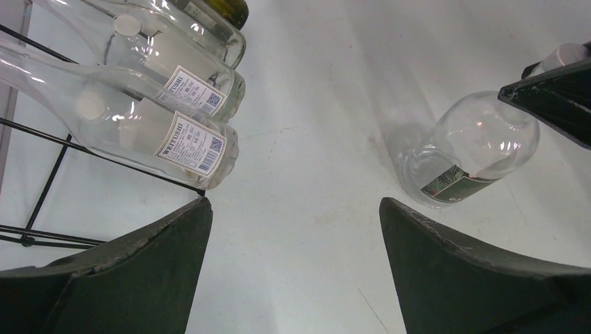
Prompt: A person stands in front of the camera, facing it. Which of their hands, left or right, is farther from the round cap at pixel <128, 24>?
Response: Left.

Prompt: If the camera were rotated 180 degrees about its viewing axis, would the round cap at pixel <128, 24> appear to the left of the gripper?
Response: No.

